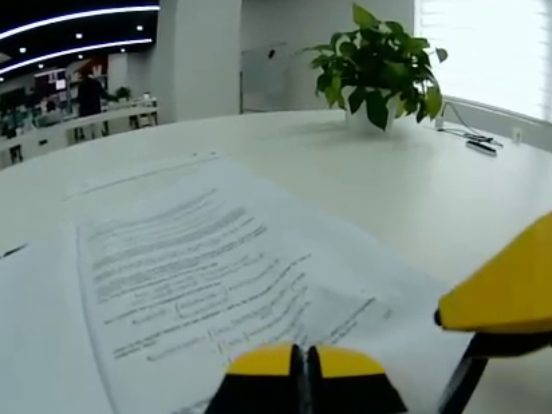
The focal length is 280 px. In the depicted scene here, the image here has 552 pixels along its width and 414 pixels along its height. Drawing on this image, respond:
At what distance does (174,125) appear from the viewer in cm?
92.2

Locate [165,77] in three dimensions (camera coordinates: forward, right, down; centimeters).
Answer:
(248.8, -113.6, -130.9)

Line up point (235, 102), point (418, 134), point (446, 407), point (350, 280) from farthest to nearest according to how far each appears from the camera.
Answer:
point (235, 102) > point (418, 134) > point (350, 280) > point (446, 407)

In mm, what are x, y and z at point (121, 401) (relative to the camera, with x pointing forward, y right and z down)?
(85, -68, 80)

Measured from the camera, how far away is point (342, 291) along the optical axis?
5.87 inches

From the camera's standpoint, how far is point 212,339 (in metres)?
0.121

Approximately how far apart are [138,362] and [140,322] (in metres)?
0.027

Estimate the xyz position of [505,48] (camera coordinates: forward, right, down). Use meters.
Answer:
(1.333, 1.676, -1.233)

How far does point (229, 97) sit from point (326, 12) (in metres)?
1.394

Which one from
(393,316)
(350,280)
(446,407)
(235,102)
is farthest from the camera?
(235,102)

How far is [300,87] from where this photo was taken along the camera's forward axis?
2.967 metres

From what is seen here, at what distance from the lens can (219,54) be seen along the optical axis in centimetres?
254.1

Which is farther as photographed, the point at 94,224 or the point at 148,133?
the point at 148,133

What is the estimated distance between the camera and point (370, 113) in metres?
0.633

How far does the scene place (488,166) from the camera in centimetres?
48.6

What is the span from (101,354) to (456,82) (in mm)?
2503

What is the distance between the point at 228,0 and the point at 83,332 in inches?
123.47

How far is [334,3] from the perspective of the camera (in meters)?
2.354

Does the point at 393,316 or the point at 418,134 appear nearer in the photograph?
the point at 393,316

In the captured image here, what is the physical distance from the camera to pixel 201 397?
0.302 ft

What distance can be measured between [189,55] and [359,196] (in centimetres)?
267.6

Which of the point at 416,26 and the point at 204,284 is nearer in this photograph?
the point at 204,284

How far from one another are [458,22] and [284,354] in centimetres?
257.3
